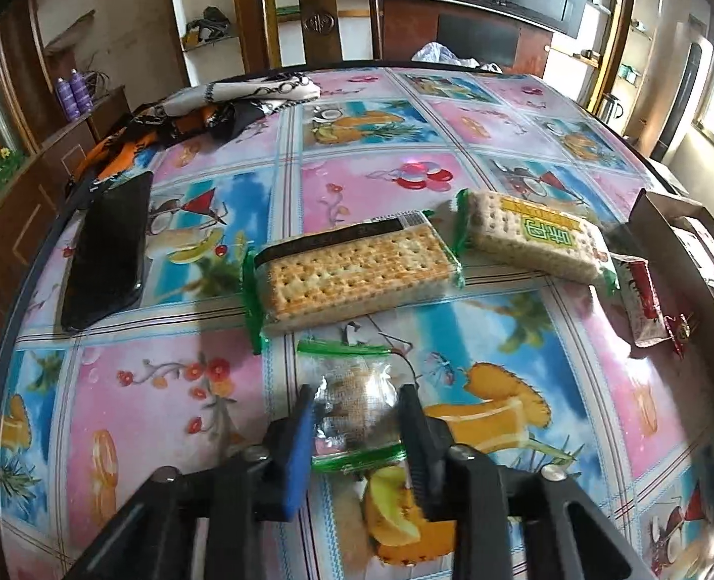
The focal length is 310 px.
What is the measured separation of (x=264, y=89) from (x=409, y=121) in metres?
0.16

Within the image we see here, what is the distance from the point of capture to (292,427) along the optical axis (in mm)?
89

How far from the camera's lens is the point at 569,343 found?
137 millimetres

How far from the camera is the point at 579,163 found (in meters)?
0.27

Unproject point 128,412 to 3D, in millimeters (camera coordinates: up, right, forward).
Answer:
(-59, -117, 117)

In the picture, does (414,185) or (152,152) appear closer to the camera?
(414,185)

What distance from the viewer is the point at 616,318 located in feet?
0.48

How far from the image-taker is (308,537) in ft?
0.30

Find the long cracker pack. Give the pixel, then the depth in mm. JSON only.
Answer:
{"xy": [355, 276], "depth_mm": 140}

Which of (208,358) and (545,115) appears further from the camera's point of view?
(545,115)

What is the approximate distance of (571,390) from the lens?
0.401 ft

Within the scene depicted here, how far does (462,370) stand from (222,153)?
0.883ft

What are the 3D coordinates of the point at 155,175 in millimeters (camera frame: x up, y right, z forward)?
(117, -197, 246)

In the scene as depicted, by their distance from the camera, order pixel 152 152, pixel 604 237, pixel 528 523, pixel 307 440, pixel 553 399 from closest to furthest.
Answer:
pixel 528 523 → pixel 307 440 → pixel 553 399 → pixel 604 237 → pixel 152 152

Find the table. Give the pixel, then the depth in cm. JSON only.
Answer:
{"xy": [133, 417], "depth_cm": 11.6}

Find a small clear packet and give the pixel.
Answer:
[352, 407]

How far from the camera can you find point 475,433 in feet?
0.38

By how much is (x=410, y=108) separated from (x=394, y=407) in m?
0.33

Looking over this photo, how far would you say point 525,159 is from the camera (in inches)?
9.90

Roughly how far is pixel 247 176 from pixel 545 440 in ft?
0.86
